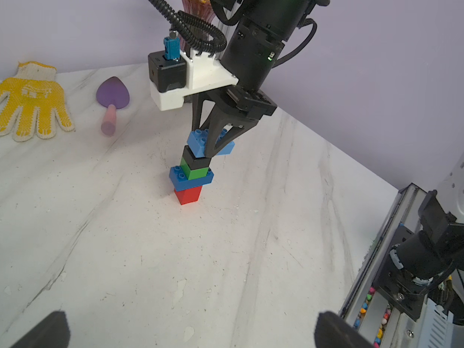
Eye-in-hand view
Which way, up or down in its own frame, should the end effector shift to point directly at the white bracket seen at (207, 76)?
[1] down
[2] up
[2]
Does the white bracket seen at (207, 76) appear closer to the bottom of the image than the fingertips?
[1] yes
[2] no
[2]
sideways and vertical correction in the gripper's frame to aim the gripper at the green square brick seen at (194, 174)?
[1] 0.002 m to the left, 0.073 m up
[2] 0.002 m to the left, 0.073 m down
[2]
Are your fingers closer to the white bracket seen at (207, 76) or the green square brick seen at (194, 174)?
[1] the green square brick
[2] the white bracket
[2]
